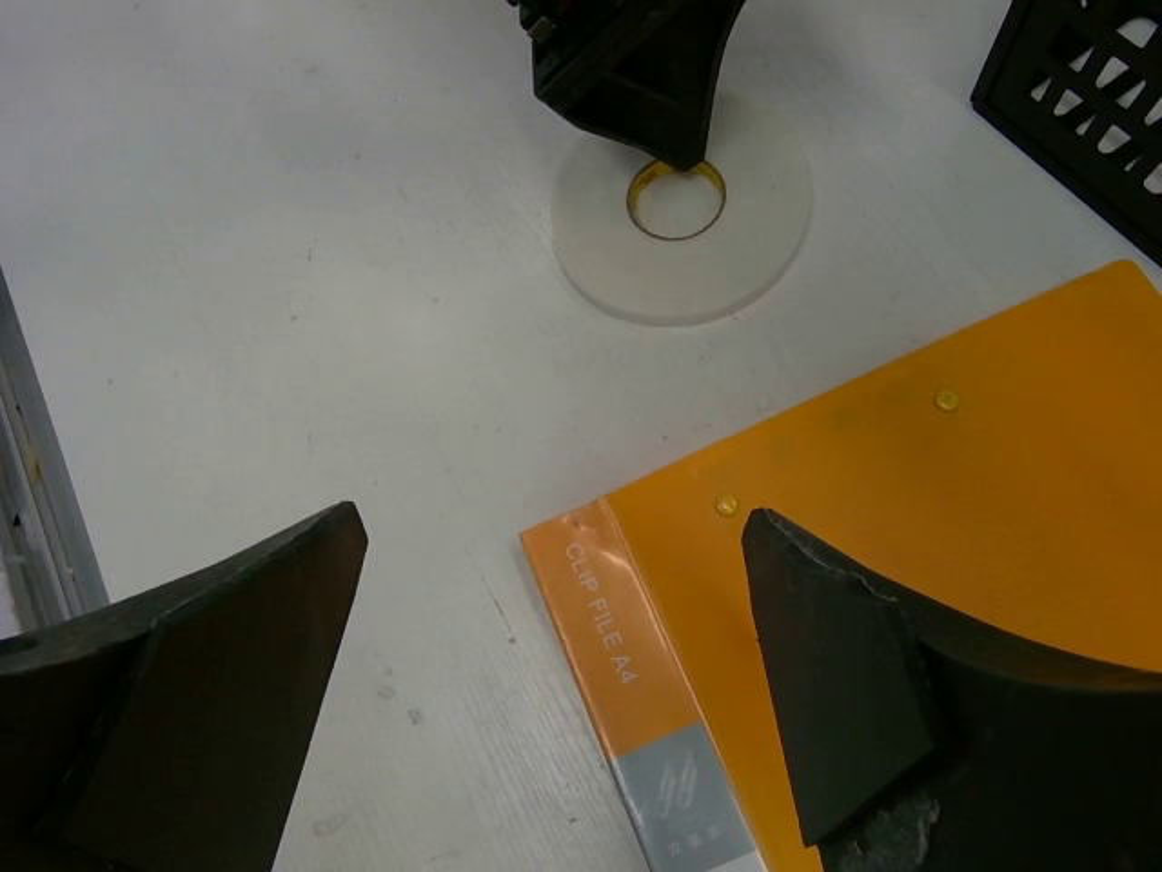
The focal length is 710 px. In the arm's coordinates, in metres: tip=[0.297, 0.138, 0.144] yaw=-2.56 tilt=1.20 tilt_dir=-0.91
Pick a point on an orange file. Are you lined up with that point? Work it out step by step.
Orange file: pixel (945, 547)
Going straight down, the gripper lands at: (623, 586)
Offset right in the picture ≈ 0.111 m
Offset up in the picture ≈ 0.012 m
Picture right, in the arm's axes = (cos(yaw), sin(yaw)) = (cos(-2.56), sin(-2.56)) = (-0.836, -0.549)
Picture up, in the arm's axes = (-sin(yaw), cos(yaw)) = (0.549, -0.836)
Move = offset right × picture right + offset up × picture up = 0.111 × (-0.836, -0.549) + 0.012 × (0.549, -0.836) = (-0.086, -0.071) m
Target = tip + move = (0.297, 0.138) + (-0.086, -0.071) = (0.211, 0.067) m
Distance to move = √((-0.086)² + (-0.071)²) = 0.112 m
Lined up (within 0.02 m)? 0.112 ≥ 0.02, so no
